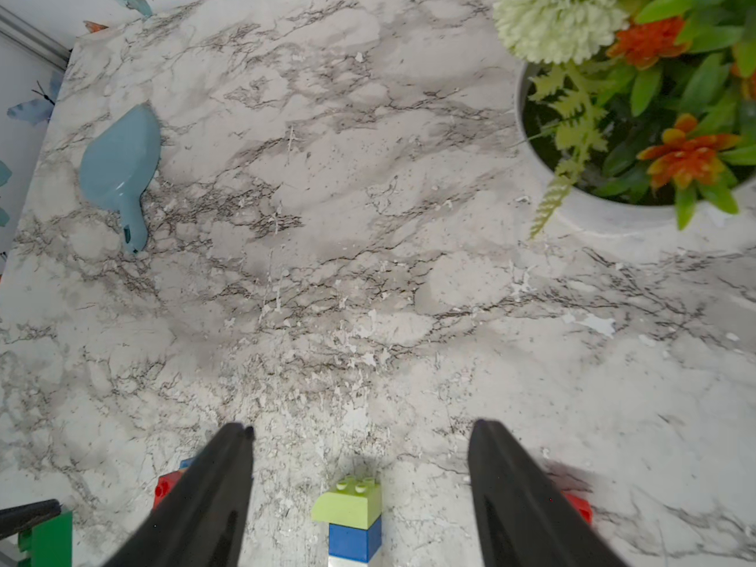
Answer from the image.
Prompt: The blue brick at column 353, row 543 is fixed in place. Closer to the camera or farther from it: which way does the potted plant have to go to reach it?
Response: farther

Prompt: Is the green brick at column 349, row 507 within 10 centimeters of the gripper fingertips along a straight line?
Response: no

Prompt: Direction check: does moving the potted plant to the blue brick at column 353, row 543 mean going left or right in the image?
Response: left

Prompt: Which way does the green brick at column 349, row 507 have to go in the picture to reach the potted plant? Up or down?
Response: up

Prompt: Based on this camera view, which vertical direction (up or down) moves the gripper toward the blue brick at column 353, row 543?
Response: down

